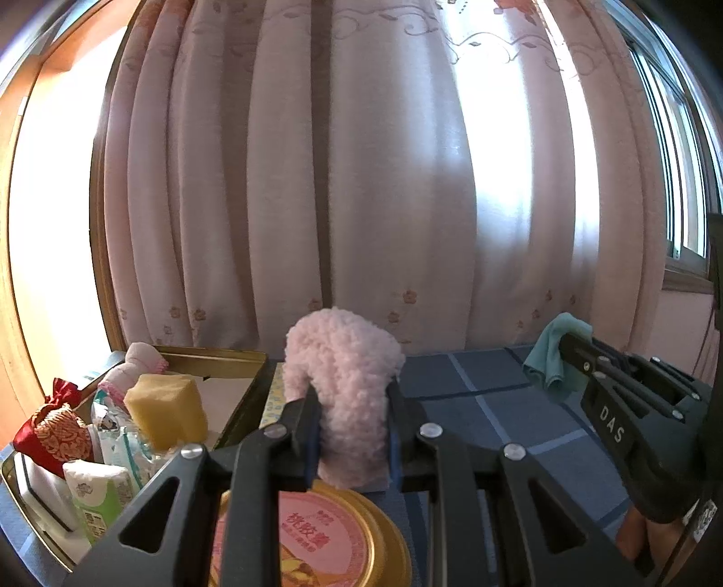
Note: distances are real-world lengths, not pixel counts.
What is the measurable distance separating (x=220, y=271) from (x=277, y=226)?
0.320ft

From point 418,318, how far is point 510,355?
159mm

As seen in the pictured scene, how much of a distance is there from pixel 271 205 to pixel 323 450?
28.9cm

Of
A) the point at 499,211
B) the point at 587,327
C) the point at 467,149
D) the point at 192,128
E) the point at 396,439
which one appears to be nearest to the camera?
the point at 396,439

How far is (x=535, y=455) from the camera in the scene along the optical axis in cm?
18.2

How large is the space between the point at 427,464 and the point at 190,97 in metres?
0.404

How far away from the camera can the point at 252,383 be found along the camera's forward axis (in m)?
0.226

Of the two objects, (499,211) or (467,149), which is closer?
(467,149)

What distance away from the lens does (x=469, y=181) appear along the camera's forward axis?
0.991ft

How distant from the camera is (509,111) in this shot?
273 mm

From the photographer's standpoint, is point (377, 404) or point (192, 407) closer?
point (377, 404)

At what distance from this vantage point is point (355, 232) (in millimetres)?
328

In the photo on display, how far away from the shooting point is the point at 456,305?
365mm

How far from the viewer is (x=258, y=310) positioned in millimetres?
356

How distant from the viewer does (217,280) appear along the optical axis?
0.331 metres

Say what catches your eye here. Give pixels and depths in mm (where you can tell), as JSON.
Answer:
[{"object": "gold tray", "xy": [217, 361], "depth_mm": 291}, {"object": "blue checked table", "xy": [488, 407], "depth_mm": 261}, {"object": "pink lid", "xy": [316, 538], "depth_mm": 94}, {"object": "teal cloth", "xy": [554, 357], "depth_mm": 147}, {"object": "red pouch", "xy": [50, 431]}, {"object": "yellow sponge", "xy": [165, 409], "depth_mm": 163}]

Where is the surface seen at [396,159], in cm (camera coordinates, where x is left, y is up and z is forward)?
(-5.1, 17.7, 29.3)

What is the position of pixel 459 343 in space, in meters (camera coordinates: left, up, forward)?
(-0.158, -0.053, 0.389)
